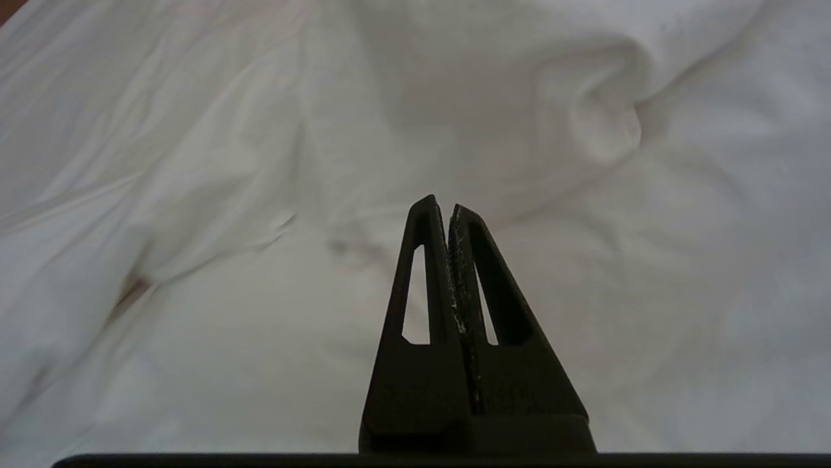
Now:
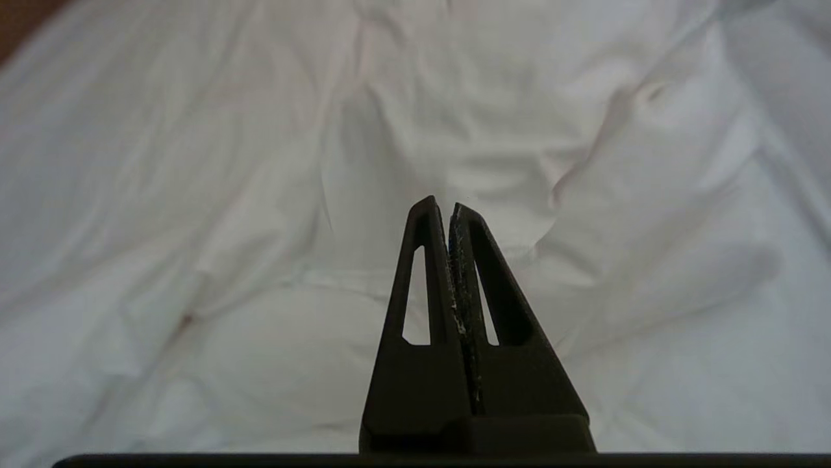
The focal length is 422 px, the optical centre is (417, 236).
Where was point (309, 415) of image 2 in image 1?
[282, 417]
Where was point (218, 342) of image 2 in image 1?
[176, 315]
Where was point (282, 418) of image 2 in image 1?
[250, 418]
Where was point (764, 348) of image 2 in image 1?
out of view
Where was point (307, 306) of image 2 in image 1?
[282, 274]
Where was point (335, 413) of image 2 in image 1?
[315, 418]
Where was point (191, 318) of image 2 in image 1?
[143, 282]
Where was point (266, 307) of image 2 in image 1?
[234, 273]
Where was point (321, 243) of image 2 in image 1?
[303, 190]
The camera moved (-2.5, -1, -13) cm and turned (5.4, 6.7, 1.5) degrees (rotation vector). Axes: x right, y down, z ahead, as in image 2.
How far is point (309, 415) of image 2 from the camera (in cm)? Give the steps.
Match in image 1: (282, 417)
Lens distortion: small
With the camera's turn undone = (282, 417) rotated by (-5.4, -6.7, -1.5) degrees = (223, 481)
Disparity in x = 223 - 309 = -86 px
Pixels from centre = 223 - 417 = -194 px
Depth = (focal length * move right - pixels from centre * move ahead) / disparity = (422 * (-2.5) - (-194) * (-13)) / (-86) = (-1055 - 2522) / (-86) = -3577 / (-86) = 41.6 cm
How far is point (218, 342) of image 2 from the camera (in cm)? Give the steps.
Match in image 1: (176, 315)
Lens distortion: small
With the camera's turn undone = (176, 315) rotated by (-5.4, -6.7, -1.5) degrees = (101, 373)
Disparity in x = 101 - 218 = -117 px
Pixels from centre = 101 - 417 = -316 px
Depth = (focal length * move right - pixels from centre * move ahead) / disparity = (422 * (-2.5) - (-316) * (-13)) / (-117) = (-1055 - 4108) / (-117) = -5163 / (-117) = 44.1 cm
